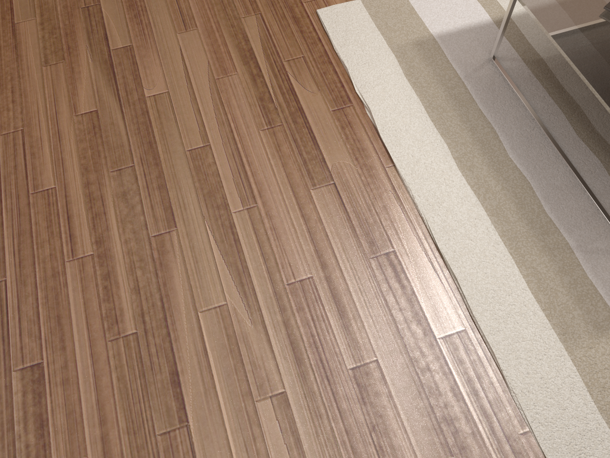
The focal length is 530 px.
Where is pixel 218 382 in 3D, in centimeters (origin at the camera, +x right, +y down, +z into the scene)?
(-23, 40, 139)

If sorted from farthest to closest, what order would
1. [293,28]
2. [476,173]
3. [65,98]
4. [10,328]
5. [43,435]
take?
[293,28] > [65,98] > [476,173] > [10,328] > [43,435]

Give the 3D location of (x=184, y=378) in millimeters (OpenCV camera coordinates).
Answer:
(-318, 397, 1400)

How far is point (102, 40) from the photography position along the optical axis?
80.6 inches

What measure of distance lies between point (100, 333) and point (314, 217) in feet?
2.29

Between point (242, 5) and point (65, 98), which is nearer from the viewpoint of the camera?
point (65, 98)

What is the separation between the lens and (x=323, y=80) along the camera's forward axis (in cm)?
191

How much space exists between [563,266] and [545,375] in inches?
13.0

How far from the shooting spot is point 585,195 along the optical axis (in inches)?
64.1

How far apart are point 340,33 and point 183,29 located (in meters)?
0.61

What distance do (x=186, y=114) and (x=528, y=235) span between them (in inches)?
46.8

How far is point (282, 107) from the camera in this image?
185 cm

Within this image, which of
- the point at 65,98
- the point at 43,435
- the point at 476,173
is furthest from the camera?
the point at 65,98

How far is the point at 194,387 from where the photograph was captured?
1.39m

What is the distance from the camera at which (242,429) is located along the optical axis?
4.38 ft

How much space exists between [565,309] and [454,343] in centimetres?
33

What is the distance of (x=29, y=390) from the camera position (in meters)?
1.40

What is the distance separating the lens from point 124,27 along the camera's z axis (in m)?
2.08

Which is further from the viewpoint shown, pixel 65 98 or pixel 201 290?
pixel 65 98

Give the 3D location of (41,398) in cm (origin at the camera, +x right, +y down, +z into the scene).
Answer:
(-69, 44, 139)

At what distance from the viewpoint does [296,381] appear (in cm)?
139

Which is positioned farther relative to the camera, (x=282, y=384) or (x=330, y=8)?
(x=330, y=8)

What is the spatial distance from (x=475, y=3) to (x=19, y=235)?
6.06 feet
